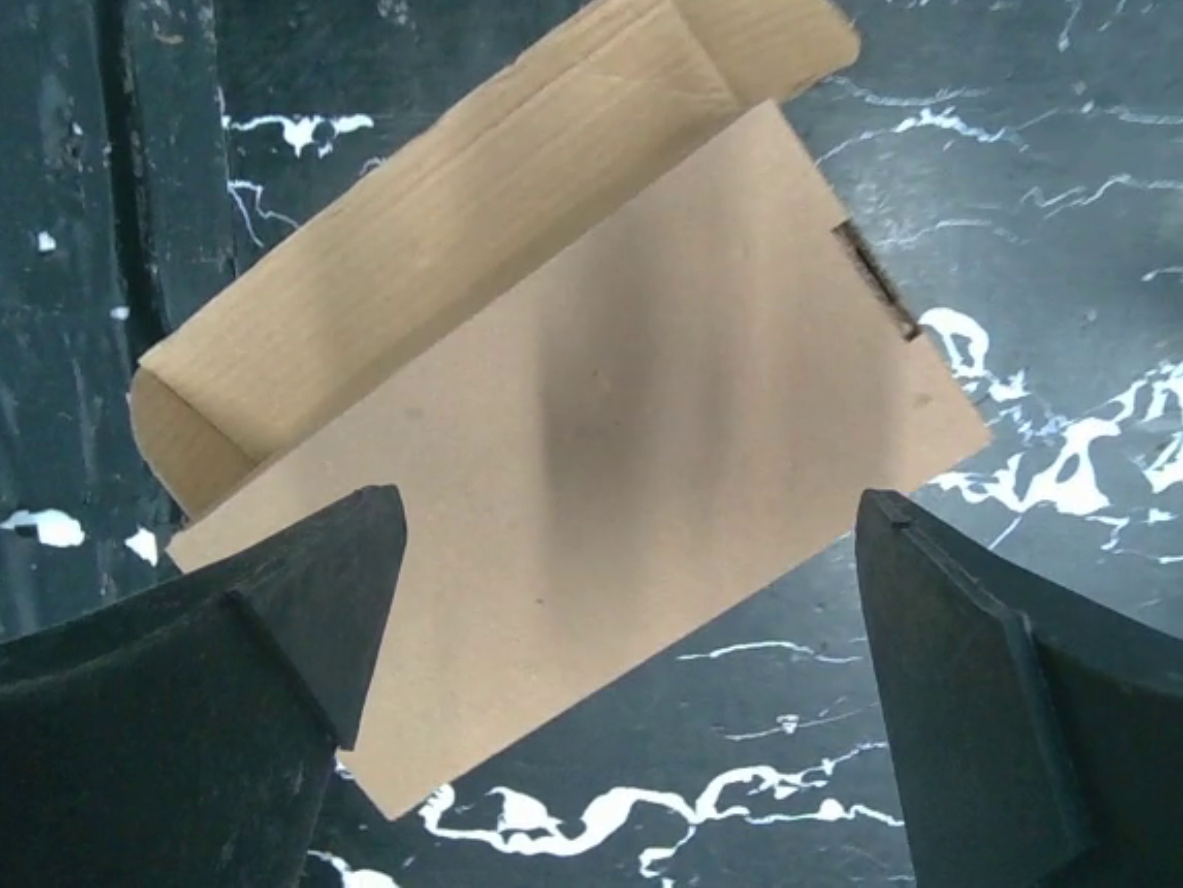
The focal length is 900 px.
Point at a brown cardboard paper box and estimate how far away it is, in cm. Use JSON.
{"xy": [568, 335], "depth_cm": 20.2}
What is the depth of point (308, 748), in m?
0.109
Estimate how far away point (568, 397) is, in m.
0.204
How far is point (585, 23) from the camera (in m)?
0.221
